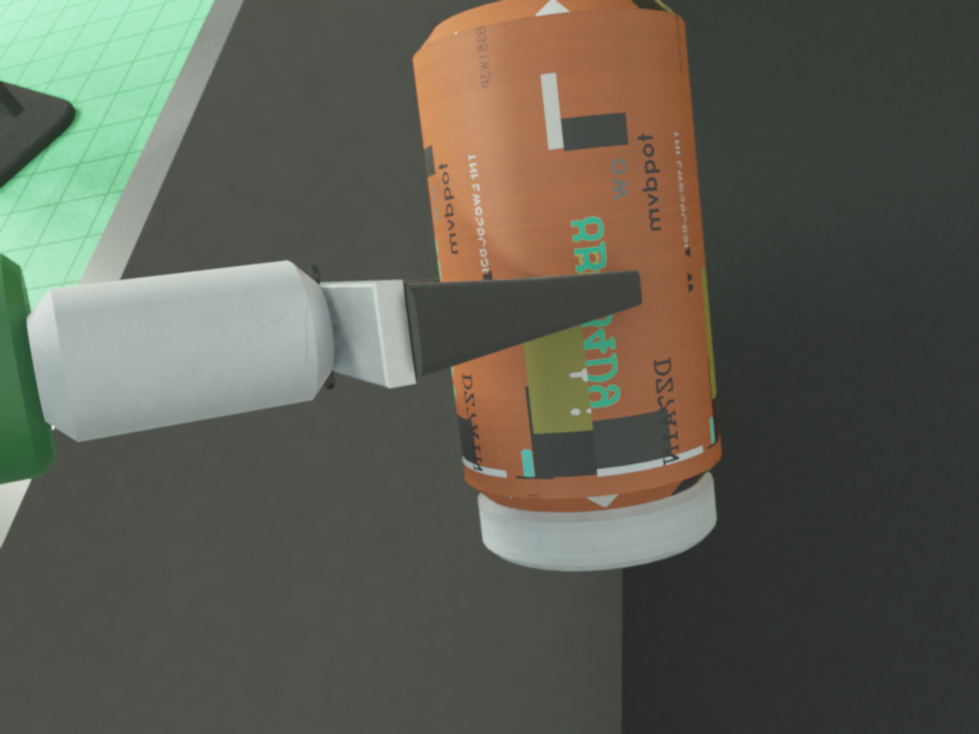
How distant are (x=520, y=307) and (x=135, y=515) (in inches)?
9.09

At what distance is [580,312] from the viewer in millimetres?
193

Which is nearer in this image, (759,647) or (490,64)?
(490,64)

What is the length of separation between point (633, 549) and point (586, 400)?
40 millimetres

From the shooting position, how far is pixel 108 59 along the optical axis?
0.805 meters

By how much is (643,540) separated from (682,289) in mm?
62

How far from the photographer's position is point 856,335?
140.8 centimetres

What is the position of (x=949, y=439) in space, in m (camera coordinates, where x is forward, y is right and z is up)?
(1.264, 0.623, -0.098)

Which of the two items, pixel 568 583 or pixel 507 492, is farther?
pixel 568 583

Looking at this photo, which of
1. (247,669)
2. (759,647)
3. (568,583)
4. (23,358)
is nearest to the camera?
(23,358)

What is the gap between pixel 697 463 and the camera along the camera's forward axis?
0.760 ft

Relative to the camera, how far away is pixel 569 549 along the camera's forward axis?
0.752ft

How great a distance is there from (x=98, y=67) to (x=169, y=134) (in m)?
0.459

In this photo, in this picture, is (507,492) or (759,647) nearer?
(507,492)

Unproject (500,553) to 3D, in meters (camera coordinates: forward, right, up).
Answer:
(0.243, 0.003, -0.049)

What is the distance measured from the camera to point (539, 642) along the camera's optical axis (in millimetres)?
858

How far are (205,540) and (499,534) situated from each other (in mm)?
195

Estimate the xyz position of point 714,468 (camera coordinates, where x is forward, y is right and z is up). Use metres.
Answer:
(1.346, 0.324, -0.146)

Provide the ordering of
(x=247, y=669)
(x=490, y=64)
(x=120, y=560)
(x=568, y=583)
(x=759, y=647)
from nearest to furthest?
(x=490, y=64) < (x=120, y=560) < (x=247, y=669) < (x=568, y=583) < (x=759, y=647)

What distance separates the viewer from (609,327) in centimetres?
21.8

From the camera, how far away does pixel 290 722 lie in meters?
0.438

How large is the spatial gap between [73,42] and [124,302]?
79.1cm

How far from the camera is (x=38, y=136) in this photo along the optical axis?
28.93 inches
